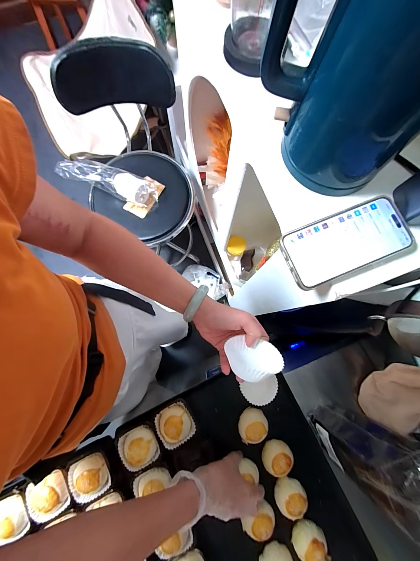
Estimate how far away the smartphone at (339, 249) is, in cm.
30.4
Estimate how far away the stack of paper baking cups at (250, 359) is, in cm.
30.9
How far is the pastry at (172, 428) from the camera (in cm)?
44.5
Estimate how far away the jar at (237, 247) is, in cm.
93.0
